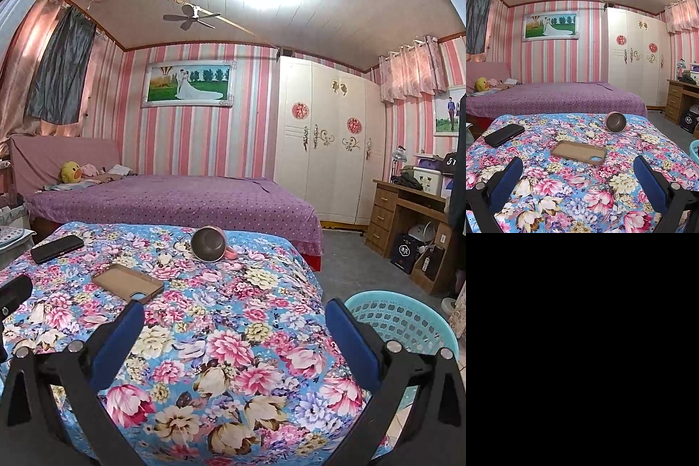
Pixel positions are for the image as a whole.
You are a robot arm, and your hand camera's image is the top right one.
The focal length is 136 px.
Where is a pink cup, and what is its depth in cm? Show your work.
Location: (616, 122)
Edges: (611, 132), (619, 112)
Size in pixels = √((619 - 611)² + (132 - 112)²) = 22 px
Actual size ≈ 7.7 cm
Depth = focal length · actual size / size in pixels = 136 · 7.7 / 22 = 47.6 cm
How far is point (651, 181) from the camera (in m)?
0.076
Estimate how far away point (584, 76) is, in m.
2.984
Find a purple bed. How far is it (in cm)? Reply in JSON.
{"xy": [551, 101], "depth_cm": 115.1}
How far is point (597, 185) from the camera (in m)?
0.248
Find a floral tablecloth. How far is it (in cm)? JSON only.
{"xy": [568, 191], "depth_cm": 23.6}
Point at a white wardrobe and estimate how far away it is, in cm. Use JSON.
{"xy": [639, 64], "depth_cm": 235.7}
